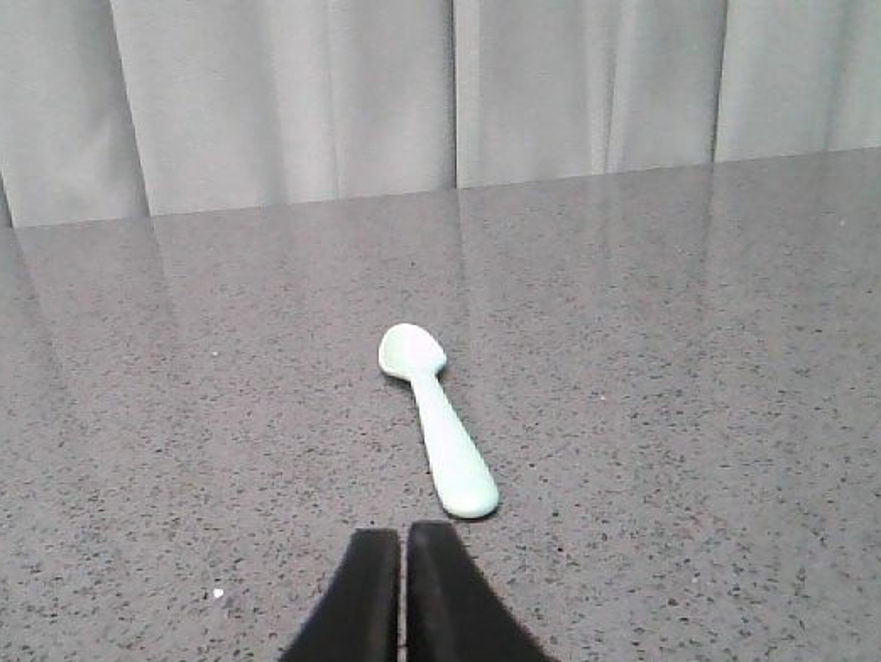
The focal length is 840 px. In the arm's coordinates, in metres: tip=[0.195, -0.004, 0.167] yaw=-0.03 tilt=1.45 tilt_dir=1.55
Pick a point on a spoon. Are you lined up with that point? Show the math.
Spoon: pixel (410, 354)
Spot straight below the gripper: below the picture
Gap right in the picture ≈ 0.006 m
Gap up in the picture ≈ 0.275 m
Picture right, in the arm's axes = (cos(yaw), sin(yaw)) = (cos(-0.03), sin(-0.03)) = (1.000, -0.030)
Picture up, in the arm's axes = (-sin(yaw), cos(yaw)) = (0.030, 1.000)
Move = gap right * picture right + gap up * picture up = 0.006 * (1.000, -0.030) + 0.275 * (0.030, 1.000) = (0.014, 0.275) m
Goal = tip + move = (0.195, -0.004) + (0.014, 0.275) = (0.209, 0.271) m
Length of the move = sqrt(0.014^2 + 0.275^2) = 0.275 m
Lined up (within 0.02 m)? 0.275 >= 0.02, so no
